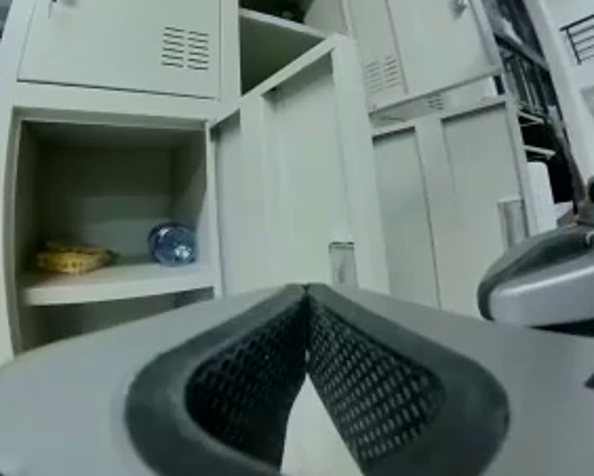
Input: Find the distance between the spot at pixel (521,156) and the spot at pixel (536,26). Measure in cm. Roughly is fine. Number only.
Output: 569
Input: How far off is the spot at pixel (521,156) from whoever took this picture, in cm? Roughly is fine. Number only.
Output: 39
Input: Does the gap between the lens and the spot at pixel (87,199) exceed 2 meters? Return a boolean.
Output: False
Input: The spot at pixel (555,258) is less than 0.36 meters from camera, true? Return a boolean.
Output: True
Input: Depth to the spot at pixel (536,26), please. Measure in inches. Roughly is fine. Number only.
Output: 141
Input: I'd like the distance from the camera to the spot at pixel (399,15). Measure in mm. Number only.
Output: 462
